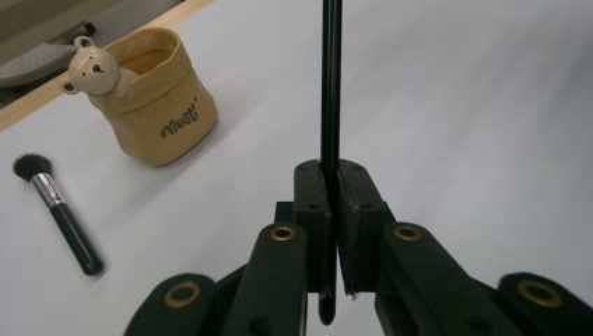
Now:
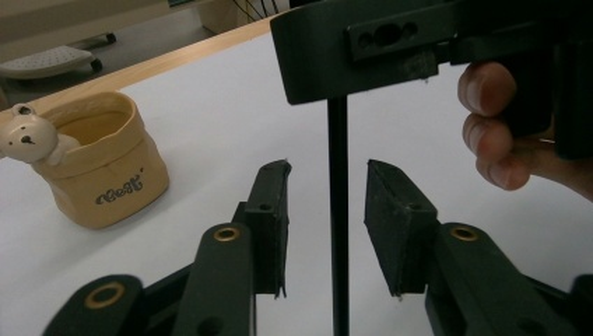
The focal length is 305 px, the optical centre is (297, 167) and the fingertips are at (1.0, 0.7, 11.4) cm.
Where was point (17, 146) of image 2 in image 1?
[89, 76]
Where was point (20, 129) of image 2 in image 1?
[89, 59]
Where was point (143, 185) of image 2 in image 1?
[198, 115]
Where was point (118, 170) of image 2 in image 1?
[176, 99]
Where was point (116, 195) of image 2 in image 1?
[178, 126]
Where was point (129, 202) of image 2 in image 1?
[189, 133]
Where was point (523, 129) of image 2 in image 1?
out of view
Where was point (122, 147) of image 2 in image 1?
[177, 74]
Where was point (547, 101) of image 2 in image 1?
out of view
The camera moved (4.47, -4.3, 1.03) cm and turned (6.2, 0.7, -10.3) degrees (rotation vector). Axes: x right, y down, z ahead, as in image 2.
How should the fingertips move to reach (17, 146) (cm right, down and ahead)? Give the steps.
In image 1: (89, 76)
Lens distortion: small
Without the rotation = (89, 76) rotated by (-6.2, -0.7, 10.3) degrees = (107, 75)
Shift in x = 107 − 17 = 90 px
Pixels from centre = 107 − 297 = -190 px
Depth = (focal length × move right − pixels from centre × move ahead) ÷ shift = (305 × 4.47 − (-190) × 1.03) ÷ 90 = (1363.35 − (-195.7)) ÷ 90 = 1559.05 ÷ 90 = 17.3 cm
Right of the camera ≈ -16.1 cm
Down from the camera ≈ -1.2 cm
From the fingertips = (right, down, depth) − fingertips = (-16.1, -1.2, 17.3) − (1.0, 0.7, 11.4) = (-17.1, -1.9, 5.9) cm
Between the fingers? no
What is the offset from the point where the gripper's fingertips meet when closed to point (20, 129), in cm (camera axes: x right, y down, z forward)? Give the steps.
In image 1: (89, 59)
Lens distortion: small
Without the rotation = (89, 59) rotated by (-6.2, -0.7, 10.3) degrees = (111, 60)
Shift in x = 111 − 20 = 91 px
Pixels from centre = 111 − 297 = -186 px
Depth = (focal length × move right − pixels from centre × move ahead) ÷ shift = (305 × 4.47 − (-186) × 1.03) ÷ 91 = (1363.35 − (-191.58)) ÷ 91 = 1554.93 ÷ 91 = 17.1 cm
Right of the camera ≈ -15.7 cm
Down from the camera ≈ -2.2 cm
From the fingertips = (right, down, depth) − fingertips = (-15.7, -2.2, 17.1) − (1.0, 0.7, 11.4) = (-16.7, -2.9, 5.7) cm
Between the fingers? no
